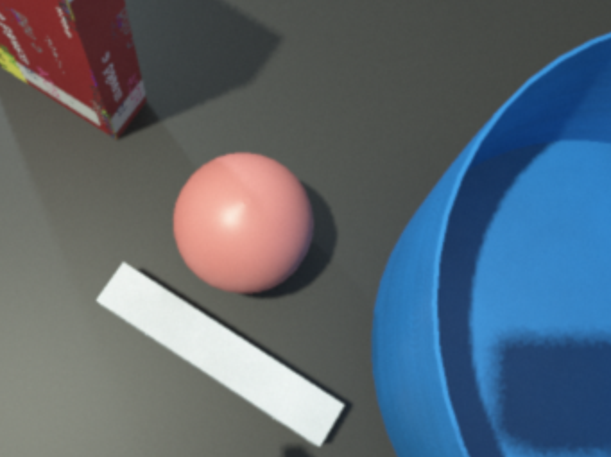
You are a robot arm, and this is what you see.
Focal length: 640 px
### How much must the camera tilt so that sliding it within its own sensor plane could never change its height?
Approximately 18 degrees

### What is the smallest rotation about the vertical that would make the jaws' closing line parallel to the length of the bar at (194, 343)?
Approximately 31 degrees

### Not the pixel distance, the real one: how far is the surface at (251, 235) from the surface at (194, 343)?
Approximately 54 millimeters

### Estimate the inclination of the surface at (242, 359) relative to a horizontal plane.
Approximately 0 degrees

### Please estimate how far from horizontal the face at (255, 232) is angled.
Approximately 24 degrees

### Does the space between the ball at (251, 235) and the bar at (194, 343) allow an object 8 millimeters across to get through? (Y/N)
Y

